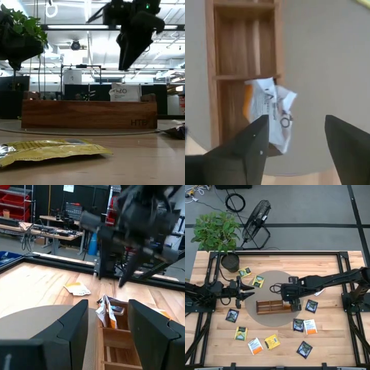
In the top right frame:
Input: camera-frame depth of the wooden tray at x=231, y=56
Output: 22 centimeters
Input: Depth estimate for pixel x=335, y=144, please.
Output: 9 centimeters
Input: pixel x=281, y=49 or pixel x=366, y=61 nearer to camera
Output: Pixel x=281, y=49
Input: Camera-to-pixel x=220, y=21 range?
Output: 21 centimeters
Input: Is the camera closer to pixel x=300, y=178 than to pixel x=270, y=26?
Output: No
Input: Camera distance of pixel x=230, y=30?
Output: 21 centimeters
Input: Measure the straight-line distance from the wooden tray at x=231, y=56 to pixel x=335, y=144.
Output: 17 centimeters
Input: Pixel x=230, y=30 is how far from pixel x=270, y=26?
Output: 5 centimeters
